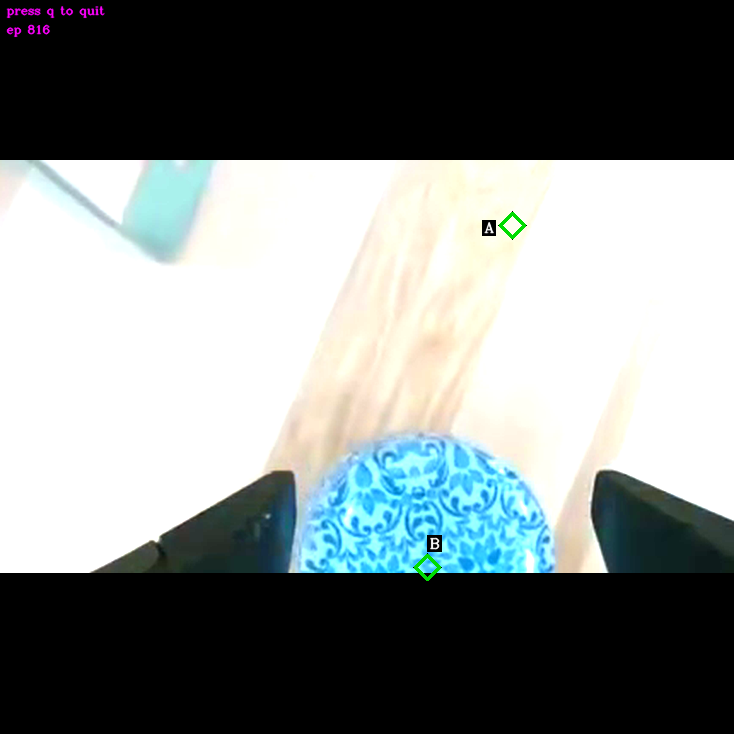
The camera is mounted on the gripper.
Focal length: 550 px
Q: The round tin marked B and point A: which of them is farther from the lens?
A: point A
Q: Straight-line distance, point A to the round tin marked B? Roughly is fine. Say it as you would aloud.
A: one hundred eleven millimetres
